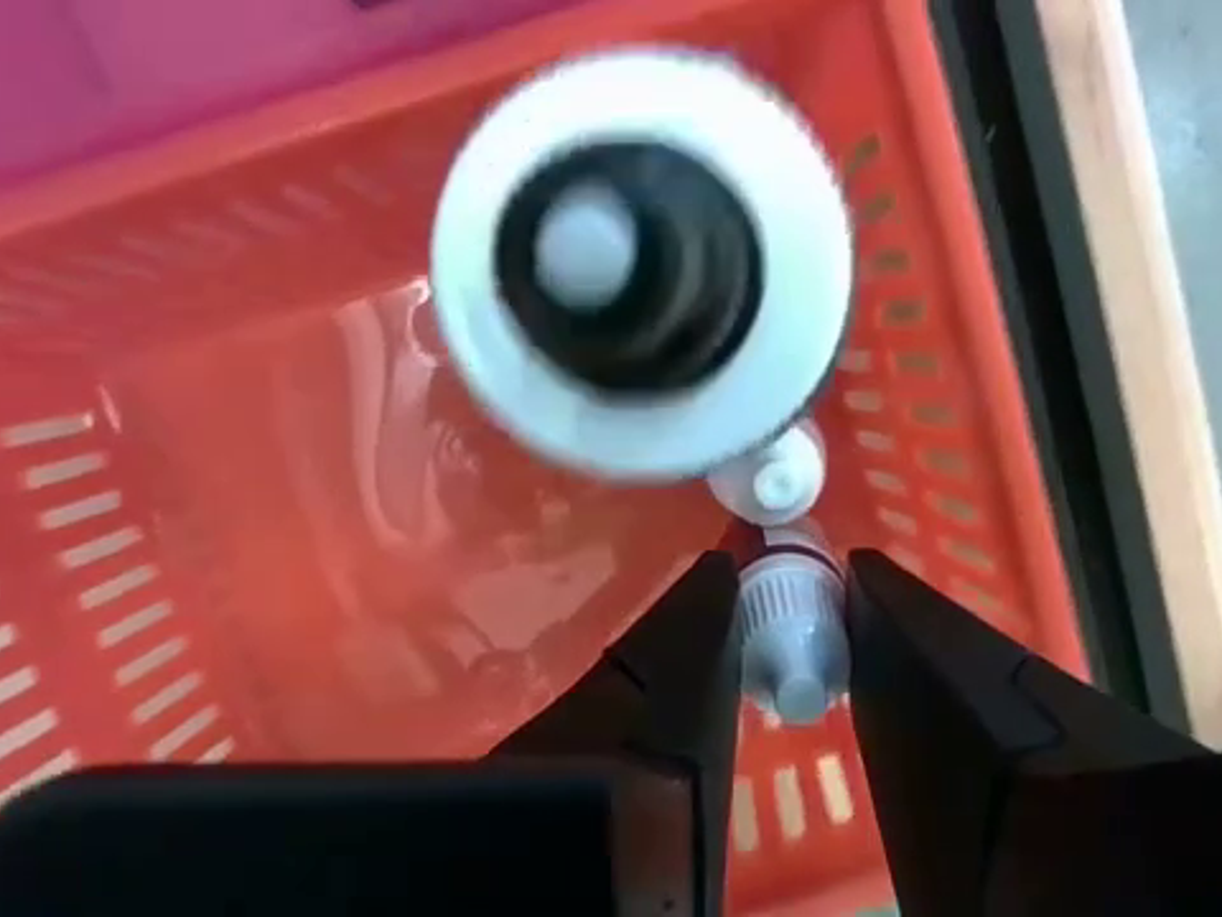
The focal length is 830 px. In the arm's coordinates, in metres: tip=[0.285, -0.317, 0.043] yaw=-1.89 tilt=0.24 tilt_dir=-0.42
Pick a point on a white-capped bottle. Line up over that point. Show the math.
White-capped bottle: pixel (793, 627)
Going straight down, the gripper lands at: (805, 596)
Gap right in the image: about -0.003 m
Gap up in the image: about 0.000 m
Image right, in the arm's axes = (cos(yaw), sin(yaw)) = (cos(-1.89), sin(-1.89)) = (-0.314, -0.949)
Image up, in the arm's axes = (-sin(yaw), cos(yaw)) = (0.949, -0.314)
Move = gap right * image right + gap up * image up = -0.003 * (-0.314, -0.949) + 0.000 * (0.949, -0.314) = (0.001, 0.003) m
Goal = tip + move = (0.285, -0.317) + (0.001, 0.003) = (0.286, -0.314) m
Distance to move = sqrt(0.001^2 + 0.003^2) = 0.003 m
Lined up before the move (within 0.02 m)? 0.003 < 0.02, so yes
